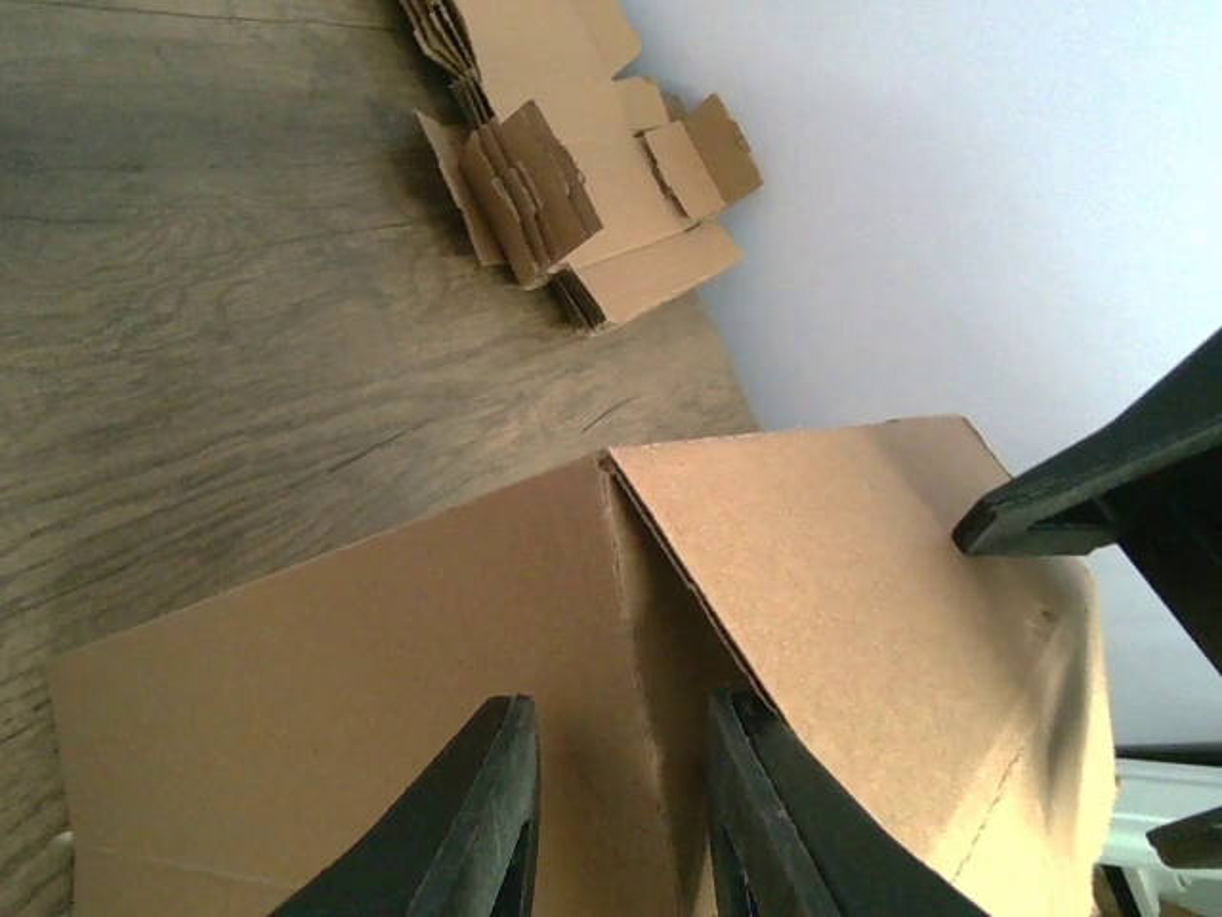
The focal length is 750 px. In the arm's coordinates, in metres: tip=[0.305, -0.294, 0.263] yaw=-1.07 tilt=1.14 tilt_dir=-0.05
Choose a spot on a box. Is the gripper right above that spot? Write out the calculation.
Box: at (243, 730)
Going straight down, the gripper lands at: (623, 737)
Error right in the picture ≈ -0.010 m
Error up in the picture ≈ 0.008 m
Picture right, in the arm's axes = (cos(yaw), sin(yaw)) = (cos(-1.07), sin(-1.07)) = (0.480, -0.877)
Picture up, in the arm's axes = (-sin(yaw), cos(yaw)) = (0.877, 0.480)
Move = error right · picture right + error up · picture up = -0.010 · (0.480, -0.877) + 0.008 · (0.877, 0.480) = (0.002, 0.013) m
New position = tip + move = (0.305, -0.294) + (0.002, 0.013) = (0.307, -0.281) m
Distance to move = √(0.002² + 0.013²) = 0.013 m
Lined up (within 0.02 m)? 0.013 < 0.02, so yes
